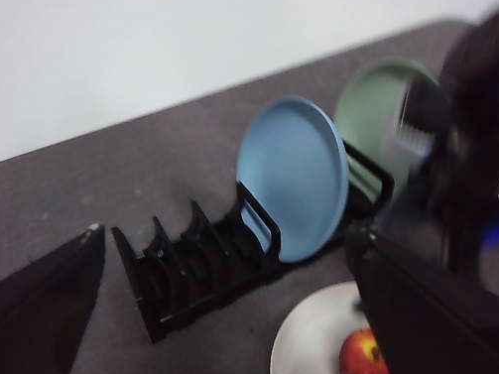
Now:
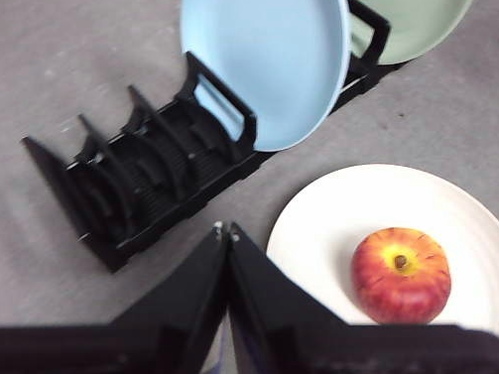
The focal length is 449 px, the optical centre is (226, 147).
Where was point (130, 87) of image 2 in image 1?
[193, 202]
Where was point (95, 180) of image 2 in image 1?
[155, 268]
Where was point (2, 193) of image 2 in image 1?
hidden
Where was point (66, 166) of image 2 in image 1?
[137, 256]
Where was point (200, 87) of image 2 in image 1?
[245, 210]
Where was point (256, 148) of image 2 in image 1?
[280, 259]
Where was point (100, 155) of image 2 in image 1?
[162, 251]
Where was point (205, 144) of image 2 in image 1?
[242, 253]
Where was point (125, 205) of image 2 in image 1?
[173, 289]
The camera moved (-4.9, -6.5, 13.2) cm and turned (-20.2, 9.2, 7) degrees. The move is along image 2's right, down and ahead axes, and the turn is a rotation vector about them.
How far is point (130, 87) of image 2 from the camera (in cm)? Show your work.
In image 1: (193, 202)
Lens distortion: small
Without the rotation = (193, 202) rotated by (20.2, -9.2, -7) degrees = (114, 49)
Disparity in y = 49 - 87 = -38 px
Pixels from centre = 49 - 147 = -98 px
Depth = (focal length × move down - pixels from centre × move ahead) / disparity = (449 × (-6.5) - (-98) × 13.2) / (-38) = (-2918.5 - (-1293.6)) / (-38) = -1624.9 / (-38) = 42.8 cm
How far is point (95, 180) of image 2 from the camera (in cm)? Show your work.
In image 1: (155, 268)
Lens distortion: small
Without the rotation = (155, 268) rotated by (20.2, -9.2, -7) degrees = (88, 120)
Disparity in y = 120 - 180 = -60 px
Pixels from centre = 120 - 147 = -27 px
Depth = (focal length × move down - pixels from centre × move ahead) / disparity = (449 × (-6.5) - (-27) × 13.2) / (-60) = (-2918.5 - (-356.4)) / (-60) = -2562.1 / (-60) = 42.7 cm
